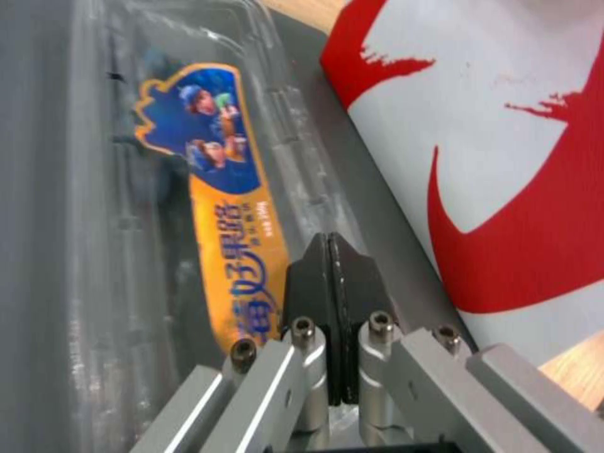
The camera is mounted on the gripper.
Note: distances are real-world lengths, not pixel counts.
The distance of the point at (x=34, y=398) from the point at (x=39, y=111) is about 0.102 m.
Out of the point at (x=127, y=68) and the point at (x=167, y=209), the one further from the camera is the point at (x=127, y=68).
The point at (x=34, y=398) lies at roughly 0.096 m from the camera.
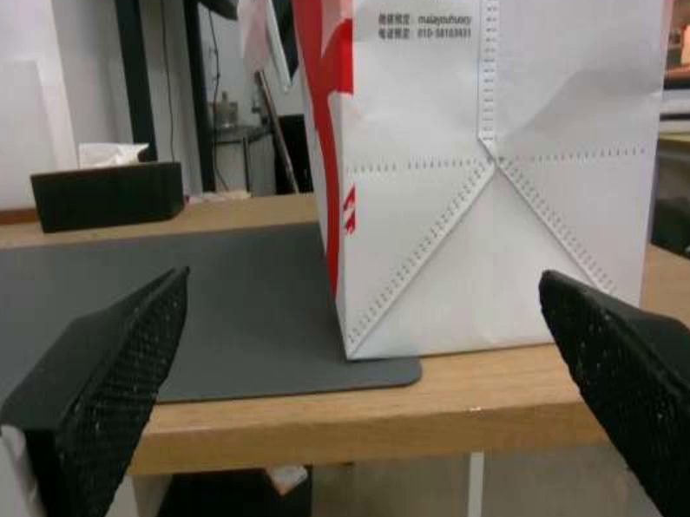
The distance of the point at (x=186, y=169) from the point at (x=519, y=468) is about 1.340 m.
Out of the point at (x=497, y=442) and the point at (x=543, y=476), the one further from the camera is the point at (x=543, y=476).
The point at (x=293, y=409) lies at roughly 0.246 m from the camera.
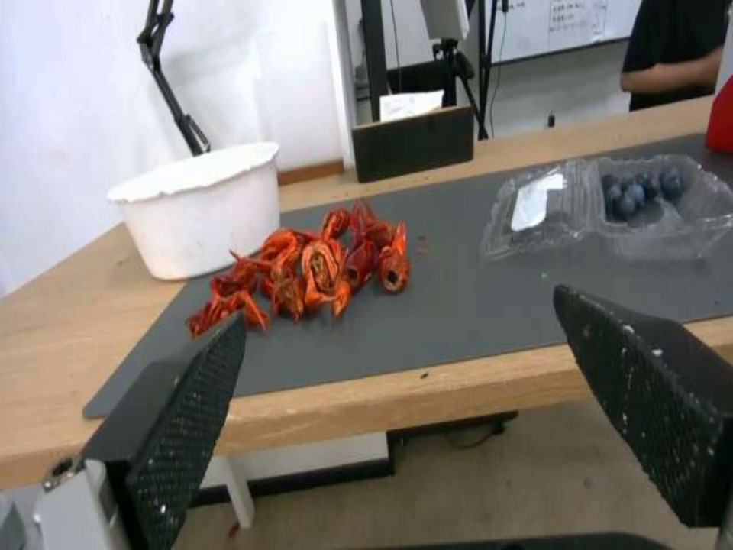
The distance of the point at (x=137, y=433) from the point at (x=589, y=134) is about 0.851 m.
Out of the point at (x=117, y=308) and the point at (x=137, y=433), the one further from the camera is the point at (x=117, y=308).
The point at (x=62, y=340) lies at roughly 0.396 m from the camera.
